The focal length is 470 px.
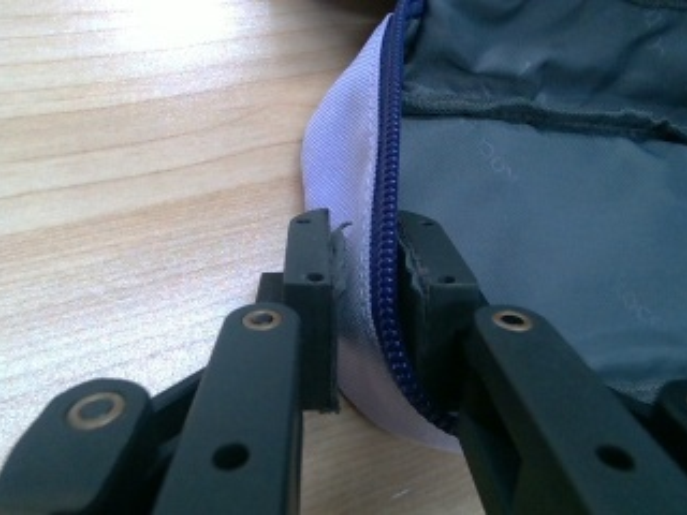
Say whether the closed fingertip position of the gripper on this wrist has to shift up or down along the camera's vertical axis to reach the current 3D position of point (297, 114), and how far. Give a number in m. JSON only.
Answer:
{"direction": "up", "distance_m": 0.045}

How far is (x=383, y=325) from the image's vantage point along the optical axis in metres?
0.080

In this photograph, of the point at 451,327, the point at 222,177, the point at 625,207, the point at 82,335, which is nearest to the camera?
the point at 451,327

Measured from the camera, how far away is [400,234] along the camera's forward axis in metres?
0.091

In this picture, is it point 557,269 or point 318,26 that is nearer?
point 557,269

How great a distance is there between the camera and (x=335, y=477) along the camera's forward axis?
101mm

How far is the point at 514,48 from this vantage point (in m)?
0.161

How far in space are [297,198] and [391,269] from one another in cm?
5.3

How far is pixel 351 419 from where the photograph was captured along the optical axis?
0.350 feet

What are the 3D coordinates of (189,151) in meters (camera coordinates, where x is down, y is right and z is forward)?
(-0.028, -0.041, 0.123)

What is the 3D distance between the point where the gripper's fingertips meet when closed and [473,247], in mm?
31

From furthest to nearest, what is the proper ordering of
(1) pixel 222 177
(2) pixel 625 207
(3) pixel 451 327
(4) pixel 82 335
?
(2) pixel 625 207 → (1) pixel 222 177 → (4) pixel 82 335 → (3) pixel 451 327

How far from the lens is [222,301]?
10.9 centimetres

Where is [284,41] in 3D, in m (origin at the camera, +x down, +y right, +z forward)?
(-0.070, -0.019, 0.150)

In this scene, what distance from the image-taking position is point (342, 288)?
3.44 inches

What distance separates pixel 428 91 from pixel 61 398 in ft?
0.448

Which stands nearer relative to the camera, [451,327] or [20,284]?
[451,327]

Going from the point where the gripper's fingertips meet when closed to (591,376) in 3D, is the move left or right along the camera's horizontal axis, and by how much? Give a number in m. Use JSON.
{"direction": "right", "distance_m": 0.026}

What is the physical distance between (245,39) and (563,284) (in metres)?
0.119

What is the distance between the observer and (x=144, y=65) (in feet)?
0.429

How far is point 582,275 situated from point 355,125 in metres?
0.078

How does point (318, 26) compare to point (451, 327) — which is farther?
point (318, 26)

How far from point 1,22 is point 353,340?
129 millimetres

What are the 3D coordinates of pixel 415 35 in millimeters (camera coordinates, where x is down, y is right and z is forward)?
(-72, 23, 151)

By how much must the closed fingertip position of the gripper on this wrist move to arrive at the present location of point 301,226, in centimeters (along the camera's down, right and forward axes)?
(-0.8, -1.5, -1.7)

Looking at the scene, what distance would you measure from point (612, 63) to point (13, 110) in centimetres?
19.3

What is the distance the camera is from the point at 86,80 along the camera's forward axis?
0.404 feet
